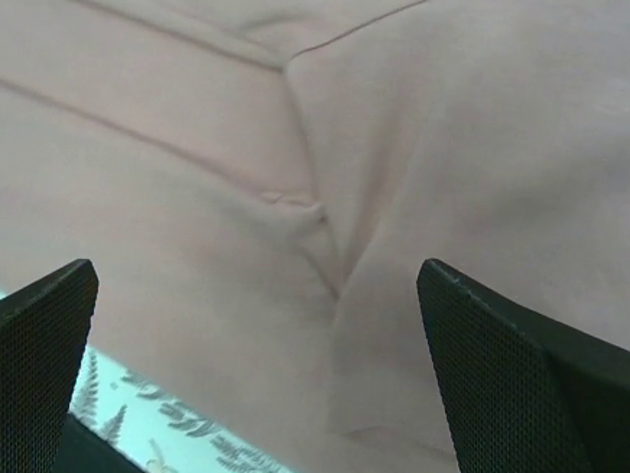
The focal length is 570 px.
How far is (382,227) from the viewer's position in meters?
0.193

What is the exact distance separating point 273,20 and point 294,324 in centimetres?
10.9

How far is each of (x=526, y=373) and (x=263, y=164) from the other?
0.131 meters

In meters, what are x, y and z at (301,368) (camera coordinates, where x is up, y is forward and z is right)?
(-0.049, 0.215, -0.005)

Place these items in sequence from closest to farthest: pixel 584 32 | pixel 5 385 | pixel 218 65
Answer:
pixel 5 385 → pixel 584 32 → pixel 218 65

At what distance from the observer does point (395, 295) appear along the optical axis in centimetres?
19.7

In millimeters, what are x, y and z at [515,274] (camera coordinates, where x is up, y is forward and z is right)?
(-11, 182, 61)

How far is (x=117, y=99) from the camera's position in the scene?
220 mm

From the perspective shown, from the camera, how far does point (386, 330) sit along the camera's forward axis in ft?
0.657

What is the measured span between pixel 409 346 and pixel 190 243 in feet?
0.298

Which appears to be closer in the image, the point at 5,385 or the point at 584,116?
the point at 5,385

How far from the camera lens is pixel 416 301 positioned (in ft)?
0.638

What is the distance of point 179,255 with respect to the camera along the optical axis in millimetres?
224

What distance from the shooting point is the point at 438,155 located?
0.182m

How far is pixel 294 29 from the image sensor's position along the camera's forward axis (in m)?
0.190

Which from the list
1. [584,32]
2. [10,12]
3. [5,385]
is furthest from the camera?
[10,12]

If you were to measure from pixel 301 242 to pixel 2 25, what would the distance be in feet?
0.548

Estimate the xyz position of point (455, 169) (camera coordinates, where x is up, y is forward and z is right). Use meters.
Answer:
(0.021, 0.182, 0.044)

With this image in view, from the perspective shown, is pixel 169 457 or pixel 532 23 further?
pixel 169 457

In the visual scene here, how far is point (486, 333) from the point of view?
0.109 meters

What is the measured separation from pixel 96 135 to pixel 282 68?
8.8 centimetres

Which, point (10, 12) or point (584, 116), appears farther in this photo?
point (10, 12)

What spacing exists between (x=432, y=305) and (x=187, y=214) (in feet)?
0.370
